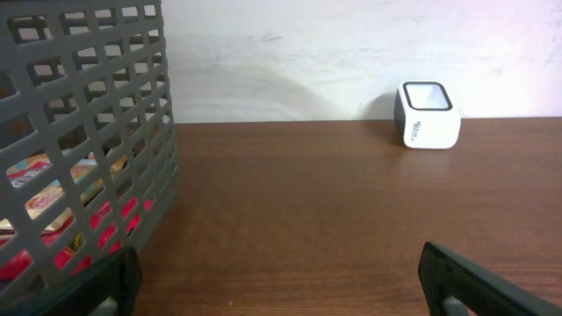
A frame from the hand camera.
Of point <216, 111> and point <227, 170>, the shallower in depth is point <227, 170>.
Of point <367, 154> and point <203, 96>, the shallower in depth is point <367, 154>.
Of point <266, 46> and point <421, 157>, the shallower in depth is point <421, 157>.
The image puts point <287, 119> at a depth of 0.647 m.
